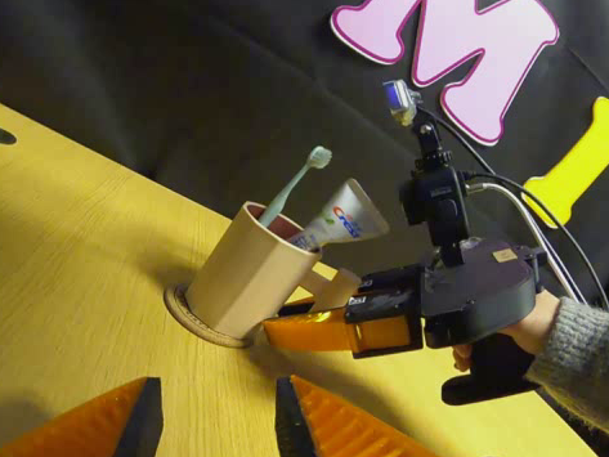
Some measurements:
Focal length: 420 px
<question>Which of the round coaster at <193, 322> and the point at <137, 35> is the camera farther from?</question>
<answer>The point at <137, 35>.</answer>
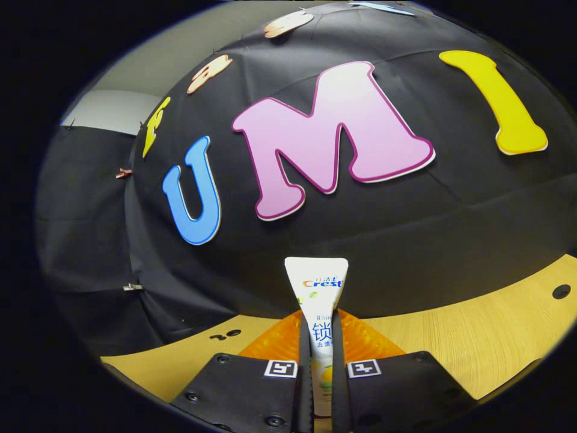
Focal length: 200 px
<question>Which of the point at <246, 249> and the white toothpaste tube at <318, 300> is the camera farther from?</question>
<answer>The point at <246, 249>.</answer>
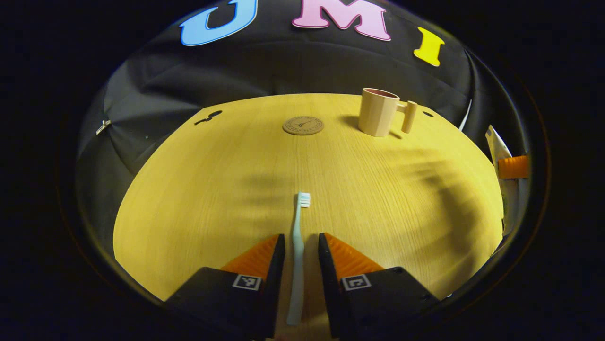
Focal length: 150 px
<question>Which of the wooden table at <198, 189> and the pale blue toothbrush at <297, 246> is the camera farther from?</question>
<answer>The wooden table.</answer>
